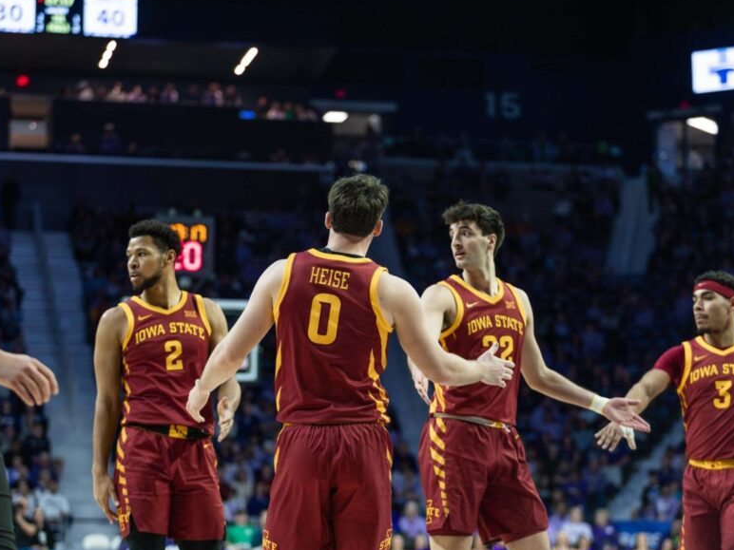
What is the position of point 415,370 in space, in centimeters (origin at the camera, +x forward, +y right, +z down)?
(716, 29, 57)

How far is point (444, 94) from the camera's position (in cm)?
3534

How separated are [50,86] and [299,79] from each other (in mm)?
6726

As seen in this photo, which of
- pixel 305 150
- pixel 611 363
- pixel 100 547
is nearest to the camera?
pixel 100 547

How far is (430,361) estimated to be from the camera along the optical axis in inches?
230

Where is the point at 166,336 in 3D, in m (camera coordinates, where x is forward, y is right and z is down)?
(7.35, -1.22, 0.38)

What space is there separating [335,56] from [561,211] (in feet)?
27.6

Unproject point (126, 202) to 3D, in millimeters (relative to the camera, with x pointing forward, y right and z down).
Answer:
(28610, -5699, -1715)

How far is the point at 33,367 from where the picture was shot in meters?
3.96

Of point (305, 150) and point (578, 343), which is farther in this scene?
point (305, 150)

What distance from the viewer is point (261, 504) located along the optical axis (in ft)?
55.0

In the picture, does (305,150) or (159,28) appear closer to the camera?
(159,28)

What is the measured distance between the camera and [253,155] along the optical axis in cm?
3233

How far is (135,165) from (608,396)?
13815mm

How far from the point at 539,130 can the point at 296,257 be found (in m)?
31.1

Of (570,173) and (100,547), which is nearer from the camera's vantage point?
(100,547)

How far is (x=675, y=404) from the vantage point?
72.1 ft

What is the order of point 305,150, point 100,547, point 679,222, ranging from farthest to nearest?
point 305,150 → point 679,222 → point 100,547

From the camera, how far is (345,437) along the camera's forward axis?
5.72m

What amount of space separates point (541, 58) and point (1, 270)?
62.9 ft

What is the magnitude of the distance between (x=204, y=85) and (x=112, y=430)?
87.7ft

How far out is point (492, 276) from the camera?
7.59 meters

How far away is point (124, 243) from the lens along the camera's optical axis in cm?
2472
